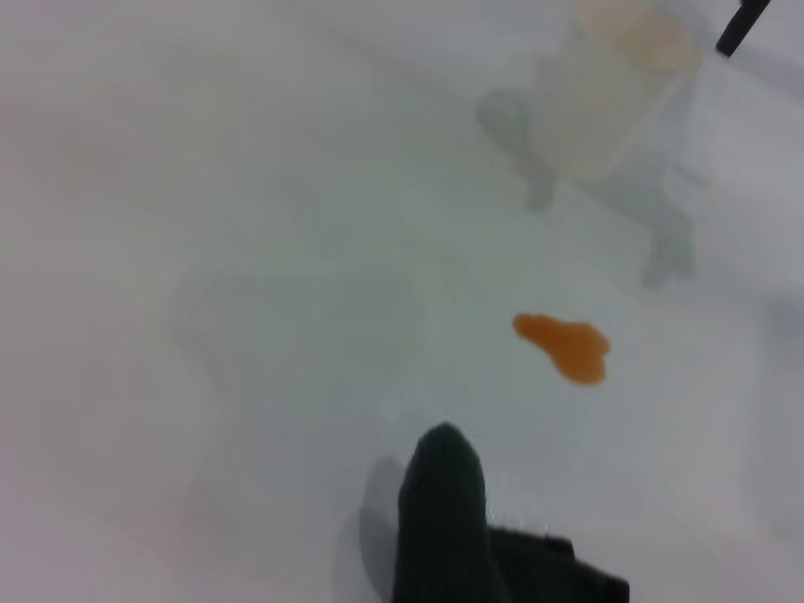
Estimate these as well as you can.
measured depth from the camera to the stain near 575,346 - 34.7 centimeters
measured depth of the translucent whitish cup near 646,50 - 40.4 centimeters
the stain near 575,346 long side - 3.9 centimeters
